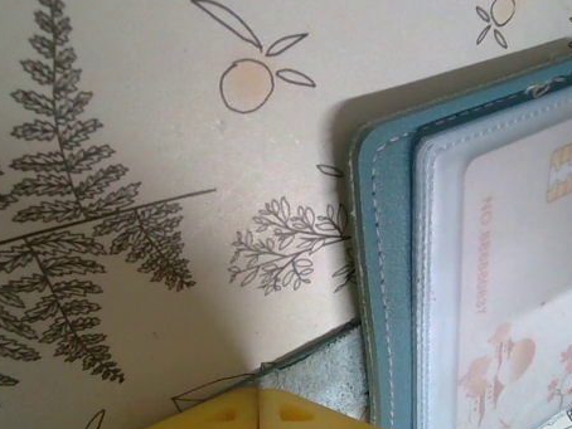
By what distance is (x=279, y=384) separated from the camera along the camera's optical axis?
3.69 inches

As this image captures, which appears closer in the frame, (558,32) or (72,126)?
(72,126)

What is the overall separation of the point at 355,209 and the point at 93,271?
0.043 m

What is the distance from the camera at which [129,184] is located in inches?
2.69

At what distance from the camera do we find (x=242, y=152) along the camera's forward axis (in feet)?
0.248

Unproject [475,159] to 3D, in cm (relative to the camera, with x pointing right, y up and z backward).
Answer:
(3.4, 1.0, -9.1)

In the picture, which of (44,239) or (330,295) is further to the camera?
(330,295)

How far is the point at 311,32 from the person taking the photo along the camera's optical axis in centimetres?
7.5

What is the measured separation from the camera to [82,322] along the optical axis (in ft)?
0.234

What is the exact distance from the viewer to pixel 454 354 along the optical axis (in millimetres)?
106

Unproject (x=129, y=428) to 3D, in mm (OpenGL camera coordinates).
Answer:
(-27, -37, -82)

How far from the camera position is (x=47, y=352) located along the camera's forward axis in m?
0.070

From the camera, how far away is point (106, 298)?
0.072 meters

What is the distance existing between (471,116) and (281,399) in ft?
0.195

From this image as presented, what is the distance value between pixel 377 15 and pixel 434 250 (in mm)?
43

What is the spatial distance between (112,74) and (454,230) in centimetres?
6.6
